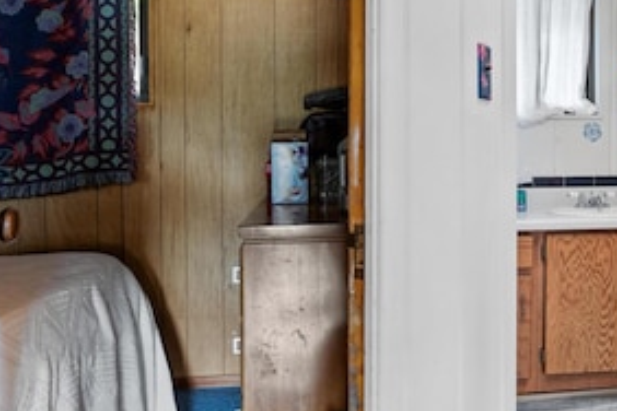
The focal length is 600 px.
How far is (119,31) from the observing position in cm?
286

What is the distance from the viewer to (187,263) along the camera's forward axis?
301 cm

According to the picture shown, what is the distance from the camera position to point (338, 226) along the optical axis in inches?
67.2

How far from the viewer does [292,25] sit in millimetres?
2912

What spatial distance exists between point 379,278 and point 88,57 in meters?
2.32

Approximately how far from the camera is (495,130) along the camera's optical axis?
4.08ft

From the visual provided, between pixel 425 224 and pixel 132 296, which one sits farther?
pixel 132 296

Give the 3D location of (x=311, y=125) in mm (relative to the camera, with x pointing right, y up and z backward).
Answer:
(33, 320, -2381)

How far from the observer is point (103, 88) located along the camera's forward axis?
9.48ft

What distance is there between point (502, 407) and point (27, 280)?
155cm

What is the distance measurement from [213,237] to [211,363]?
23.5 inches

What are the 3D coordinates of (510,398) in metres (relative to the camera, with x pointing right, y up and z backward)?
(0.48, -0.45, -1.35)

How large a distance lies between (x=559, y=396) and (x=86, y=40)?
2616 millimetres

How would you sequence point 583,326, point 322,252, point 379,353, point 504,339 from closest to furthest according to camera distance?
point 379,353 → point 504,339 → point 322,252 → point 583,326

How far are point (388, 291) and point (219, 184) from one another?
2.11m

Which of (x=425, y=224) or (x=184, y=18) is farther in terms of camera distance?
(x=184, y=18)

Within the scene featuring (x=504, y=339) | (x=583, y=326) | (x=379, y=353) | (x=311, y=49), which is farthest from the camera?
(x=311, y=49)

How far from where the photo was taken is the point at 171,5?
9.58 feet

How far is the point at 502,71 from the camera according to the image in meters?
1.26

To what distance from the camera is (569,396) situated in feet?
8.17

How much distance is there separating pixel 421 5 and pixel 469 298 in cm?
58

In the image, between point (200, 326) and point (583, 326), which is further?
point (200, 326)

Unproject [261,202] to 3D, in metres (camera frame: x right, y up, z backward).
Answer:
(-0.19, 0.02, -2.87)
